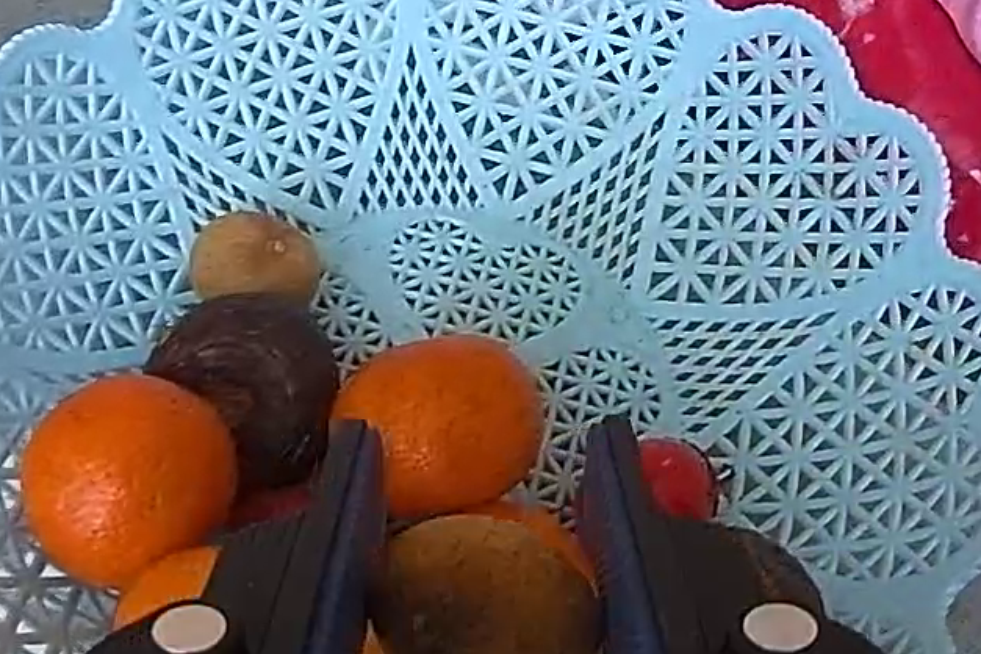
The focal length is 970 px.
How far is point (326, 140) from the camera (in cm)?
23.5
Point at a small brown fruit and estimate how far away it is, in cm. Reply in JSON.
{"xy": [244, 251], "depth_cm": 19.7}
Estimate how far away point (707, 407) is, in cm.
20.9
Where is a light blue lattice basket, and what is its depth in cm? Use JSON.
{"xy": [523, 132], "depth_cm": 24.3}
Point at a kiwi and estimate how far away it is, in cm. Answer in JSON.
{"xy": [479, 612], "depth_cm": 10.4}
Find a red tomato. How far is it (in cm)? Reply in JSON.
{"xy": [689, 477], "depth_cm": 17.6}
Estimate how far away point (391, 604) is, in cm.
10.8
